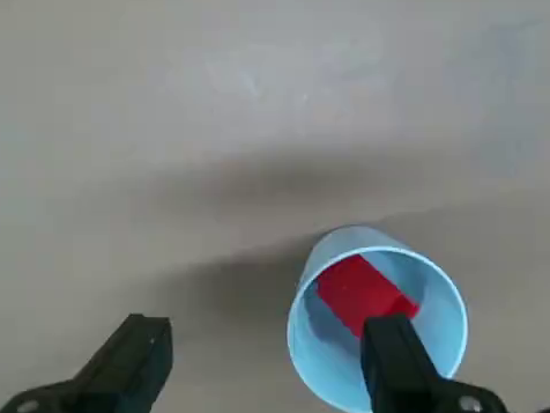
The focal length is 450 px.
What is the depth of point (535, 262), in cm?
27.1
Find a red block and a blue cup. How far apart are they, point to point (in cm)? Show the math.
Red block: at (352, 287), depth: about 22.0 cm
Blue cup: at (324, 348), depth: about 22.5 cm
Gap across the image: about 3.5 cm
Depth gap = 22.5 - 22.0 = 0.5 cm
Total distance = sqrt(gap across the image^2 + depth gap^2) = sqrt(3.5^2 + 0.5^2) = 3.5 cm
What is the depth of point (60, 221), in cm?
26.1
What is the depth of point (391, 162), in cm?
26.1
